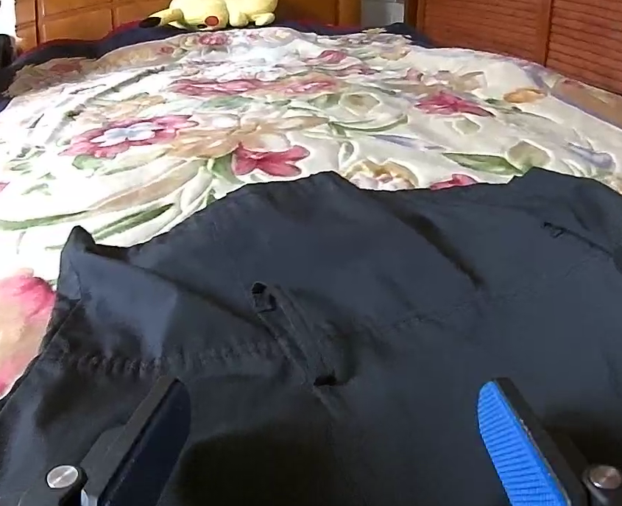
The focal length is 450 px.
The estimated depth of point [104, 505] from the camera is 6.5 centimeters.
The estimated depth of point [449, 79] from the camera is 86.0 centimeters.
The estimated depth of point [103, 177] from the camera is 45.6 centimeters.
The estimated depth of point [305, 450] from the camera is 14.8 centimeters.
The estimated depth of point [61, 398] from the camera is 15.5 centimeters.
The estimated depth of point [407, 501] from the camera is 13.4 centimeters.
